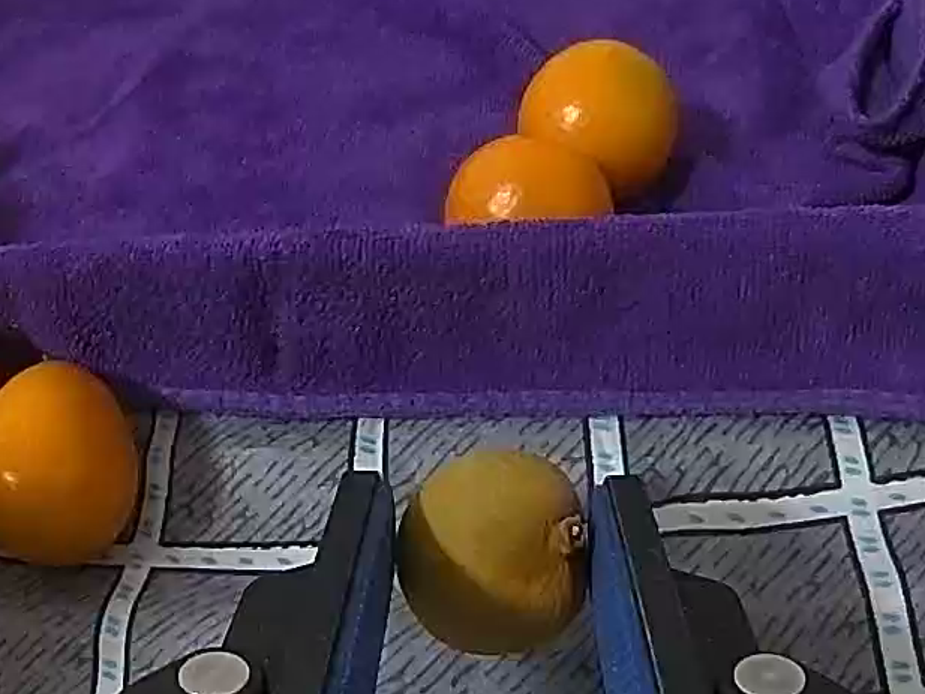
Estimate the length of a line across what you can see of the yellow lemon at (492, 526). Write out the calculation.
Real size ≈ 2.8 cm
Endpoints: (492, 448), (492, 657)
Size in the image = 657 − 448 = 209 px
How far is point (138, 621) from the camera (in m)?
0.140
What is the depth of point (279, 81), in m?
0.254
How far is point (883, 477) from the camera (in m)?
0.142
